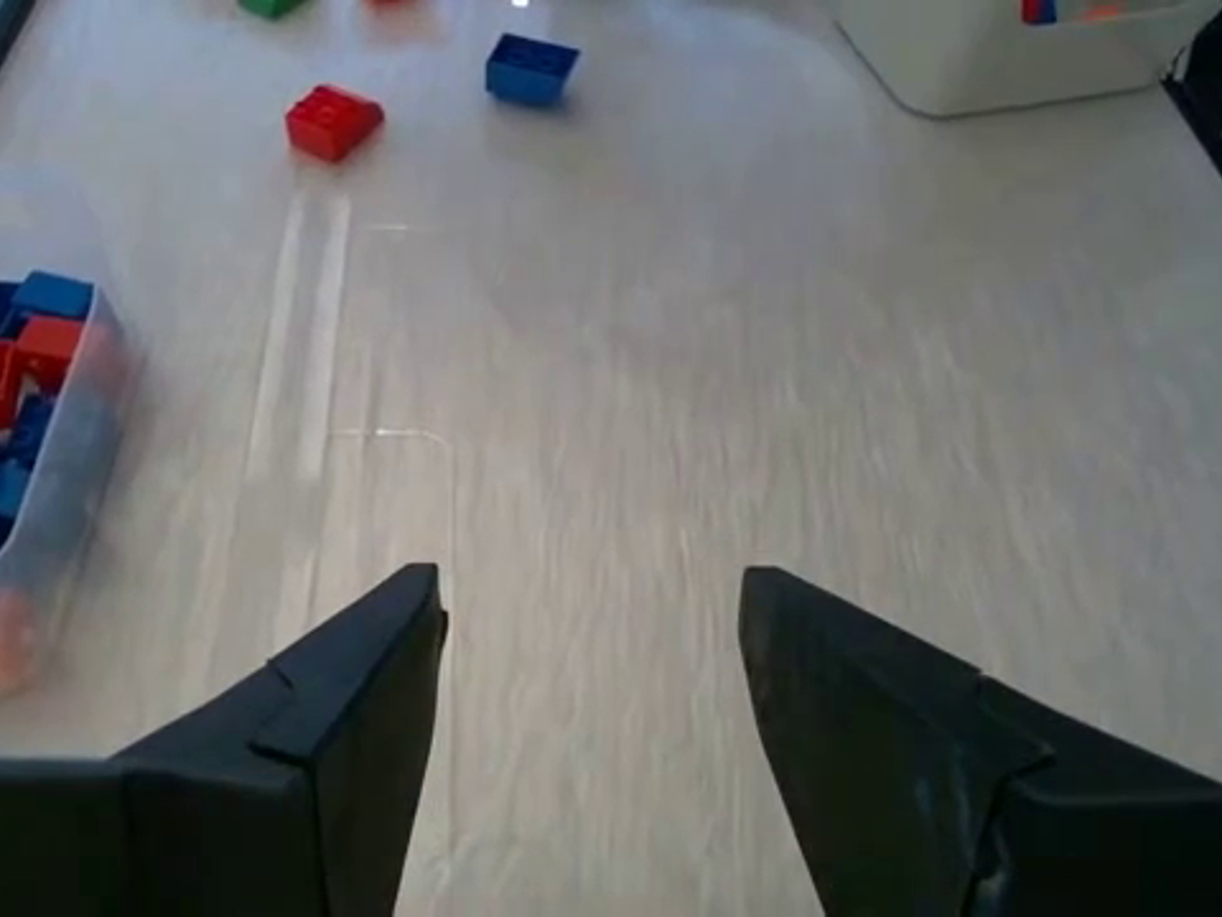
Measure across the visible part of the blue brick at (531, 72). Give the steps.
Actual span ≈ 4.6 cm
Edges: (487, 63), (566, 80)
Span in pixels = √((566 - 487)² + (80 - 63)²) = 81 px
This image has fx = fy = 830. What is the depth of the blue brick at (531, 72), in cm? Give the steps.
Distance = focal length × actual span / span in pixels = 830 × 4.6 / 81 = 47.1 cm
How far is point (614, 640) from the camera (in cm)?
31.8
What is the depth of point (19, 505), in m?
0.297
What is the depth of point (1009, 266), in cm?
43.0
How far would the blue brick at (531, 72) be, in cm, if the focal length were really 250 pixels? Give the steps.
Distance = focal length × actual span / span in pixels = 250 × 4.6 / 81 = 14.2 cm
